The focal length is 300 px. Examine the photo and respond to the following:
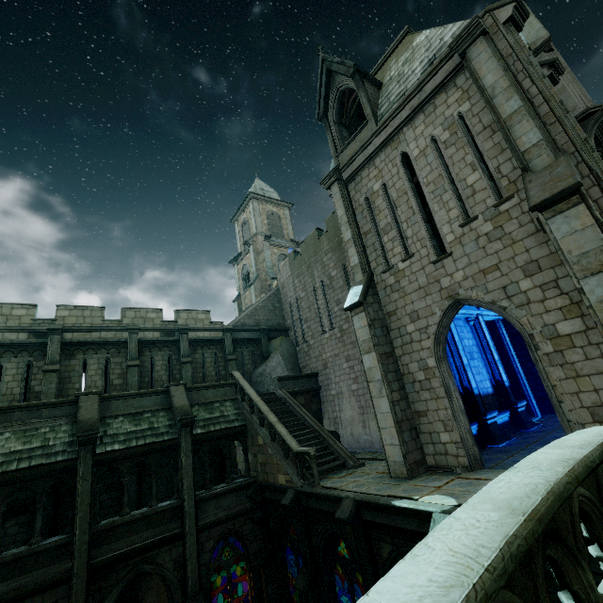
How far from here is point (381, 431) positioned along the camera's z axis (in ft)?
34.4

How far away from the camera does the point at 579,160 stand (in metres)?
7.14

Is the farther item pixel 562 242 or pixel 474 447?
pixel 474 447

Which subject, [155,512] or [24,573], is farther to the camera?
[155,512]

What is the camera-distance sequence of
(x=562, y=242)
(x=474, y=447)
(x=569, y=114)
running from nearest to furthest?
(x=562, y=242), (x=569, y=114), (x=474, y=447)

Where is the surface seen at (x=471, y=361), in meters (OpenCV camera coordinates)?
(8.06, 2.84, 14.30)

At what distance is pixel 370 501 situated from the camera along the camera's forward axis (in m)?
8.38

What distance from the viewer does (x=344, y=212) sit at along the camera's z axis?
1338 cm

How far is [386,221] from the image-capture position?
475 inches

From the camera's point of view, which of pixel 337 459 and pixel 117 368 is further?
pixel 117 368

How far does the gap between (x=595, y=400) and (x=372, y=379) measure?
580cm

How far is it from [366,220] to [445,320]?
18.0ft

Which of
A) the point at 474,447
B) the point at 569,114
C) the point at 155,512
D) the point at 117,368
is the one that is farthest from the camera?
the point at 117,368

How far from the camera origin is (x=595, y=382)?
6914mm

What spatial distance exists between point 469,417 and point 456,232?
300 inches

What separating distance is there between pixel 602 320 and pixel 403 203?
7.11m

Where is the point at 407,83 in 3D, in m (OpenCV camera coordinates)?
(4.17, -8.59, 11.88)

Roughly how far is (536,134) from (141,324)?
19409 mm

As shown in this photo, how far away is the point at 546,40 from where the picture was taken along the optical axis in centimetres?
1316

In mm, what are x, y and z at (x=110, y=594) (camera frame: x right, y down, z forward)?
(-6412, 9832, 10133)

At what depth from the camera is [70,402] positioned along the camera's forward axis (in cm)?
1242

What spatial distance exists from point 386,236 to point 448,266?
295 centimetres

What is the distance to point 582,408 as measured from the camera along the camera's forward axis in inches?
279
